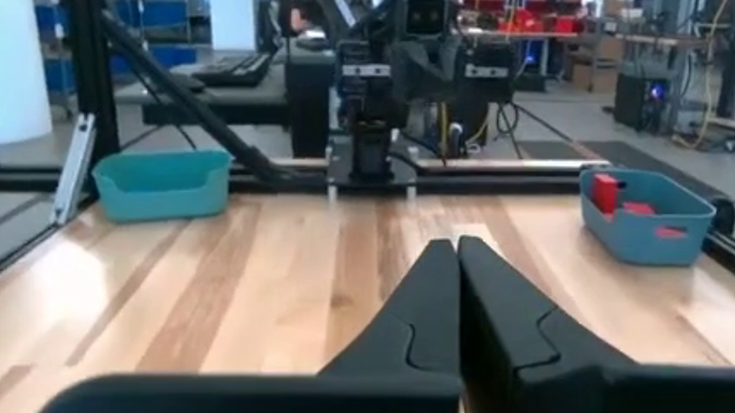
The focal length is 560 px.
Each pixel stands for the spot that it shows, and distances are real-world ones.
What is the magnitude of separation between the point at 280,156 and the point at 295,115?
0.098 meters

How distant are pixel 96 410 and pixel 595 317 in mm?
497

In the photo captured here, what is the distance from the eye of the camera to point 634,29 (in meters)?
4.250

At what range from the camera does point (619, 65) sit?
435.3 centimetres

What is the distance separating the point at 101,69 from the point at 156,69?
67 millimetres

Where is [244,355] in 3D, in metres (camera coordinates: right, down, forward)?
(-0.093, 0.112, 0.433)

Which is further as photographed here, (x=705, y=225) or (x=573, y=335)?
(x=705, y=225)

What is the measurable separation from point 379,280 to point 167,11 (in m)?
4.224

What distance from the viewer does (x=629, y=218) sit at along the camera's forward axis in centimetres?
55.5

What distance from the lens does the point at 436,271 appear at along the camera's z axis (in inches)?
3.56

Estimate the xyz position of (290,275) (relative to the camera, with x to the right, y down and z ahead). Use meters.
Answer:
(-0.075, 0.066, 0.555)

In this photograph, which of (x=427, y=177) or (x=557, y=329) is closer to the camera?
(x=557, y=329)

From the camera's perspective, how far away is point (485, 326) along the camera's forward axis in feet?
0.251

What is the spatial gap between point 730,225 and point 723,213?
0.057 feet

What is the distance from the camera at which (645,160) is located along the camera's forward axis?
3775 mm

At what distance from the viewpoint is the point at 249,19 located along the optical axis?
4.260 metres

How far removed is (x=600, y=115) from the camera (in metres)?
4.373

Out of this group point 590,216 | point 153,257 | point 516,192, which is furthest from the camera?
point 516,192

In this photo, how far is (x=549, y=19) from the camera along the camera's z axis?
4292 mm

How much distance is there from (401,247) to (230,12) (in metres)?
4.130

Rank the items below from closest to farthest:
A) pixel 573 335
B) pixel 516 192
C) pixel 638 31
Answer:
1. pixel 573 335
2. pixel 516 192
3. pixel 638 31

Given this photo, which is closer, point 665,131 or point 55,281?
point 55,281

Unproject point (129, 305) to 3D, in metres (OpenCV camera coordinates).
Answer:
(-0.207, 0.086, 0.500)
